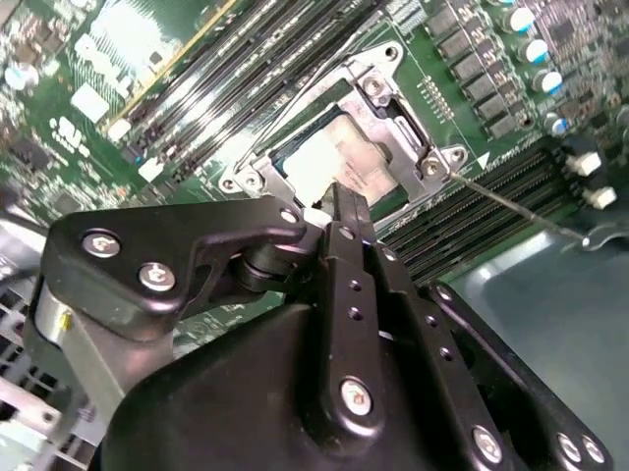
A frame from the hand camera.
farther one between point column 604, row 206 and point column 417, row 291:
point column 604, row 206
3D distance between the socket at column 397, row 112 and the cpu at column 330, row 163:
37 millimetres
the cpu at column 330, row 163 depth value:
176 millimetres
